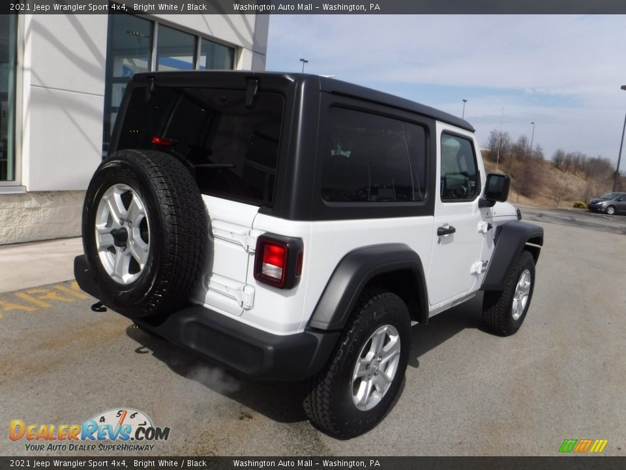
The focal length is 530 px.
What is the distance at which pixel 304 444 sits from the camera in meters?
2.92

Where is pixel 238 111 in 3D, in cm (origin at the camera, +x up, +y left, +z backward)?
(65, 39, -280)

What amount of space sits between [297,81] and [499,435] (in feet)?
7.96

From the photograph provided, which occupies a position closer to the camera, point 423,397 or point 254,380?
point 254,380

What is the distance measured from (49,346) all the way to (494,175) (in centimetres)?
365

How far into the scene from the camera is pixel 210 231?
9.17 ft

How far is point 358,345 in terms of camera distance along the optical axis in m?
2.83

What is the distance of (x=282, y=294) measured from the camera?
254 cm

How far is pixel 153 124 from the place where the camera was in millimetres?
3279

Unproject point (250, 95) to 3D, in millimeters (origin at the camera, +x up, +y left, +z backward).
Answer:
(711, 318, -2688)

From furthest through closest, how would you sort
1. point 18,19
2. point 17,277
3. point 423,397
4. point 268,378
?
point 18,19
point 17,277
point 423,397
point 268,378

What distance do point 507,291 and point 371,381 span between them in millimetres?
2219

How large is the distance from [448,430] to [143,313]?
6.43ft

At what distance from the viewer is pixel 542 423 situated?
11.3ft

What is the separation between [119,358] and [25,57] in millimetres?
4614

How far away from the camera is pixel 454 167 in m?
3.89

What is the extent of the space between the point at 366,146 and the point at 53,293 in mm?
3670

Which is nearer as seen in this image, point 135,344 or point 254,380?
point 254,380

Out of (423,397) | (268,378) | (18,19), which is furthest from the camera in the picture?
(18,19)

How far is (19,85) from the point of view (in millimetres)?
6512

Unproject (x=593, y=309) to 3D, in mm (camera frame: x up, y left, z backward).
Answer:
(-921, -3493, -6543)

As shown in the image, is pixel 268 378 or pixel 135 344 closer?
pixel 268 378

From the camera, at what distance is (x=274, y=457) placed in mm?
2791
